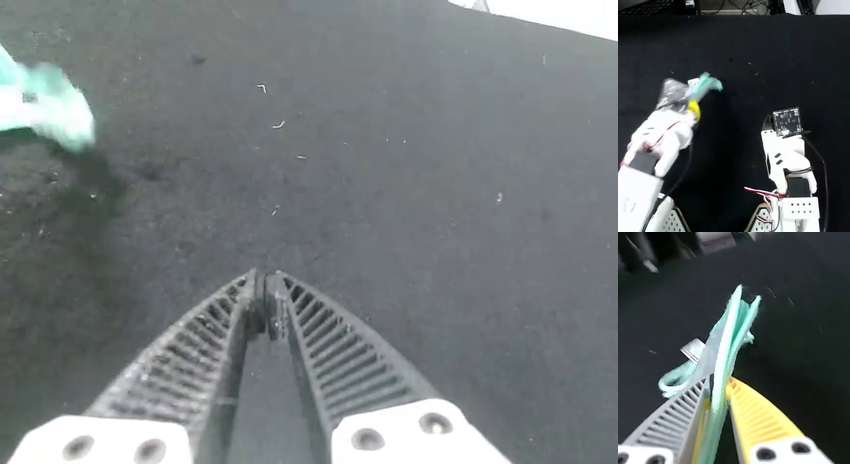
> Find the distance between the pouch at (48, 101) and the camera. Reply in plain English.
It's roughly 22 centimeters from the lens.
> Which of these is closer to the viewer: the point at (416, 331) or the point at (409, 204)? Reply in plain English.
the point at (416, 331)
> How far do you reckon the pouch at (48, 101) is from the point at (214, 421)? Reply in plain English.
roughly 20 centimeters
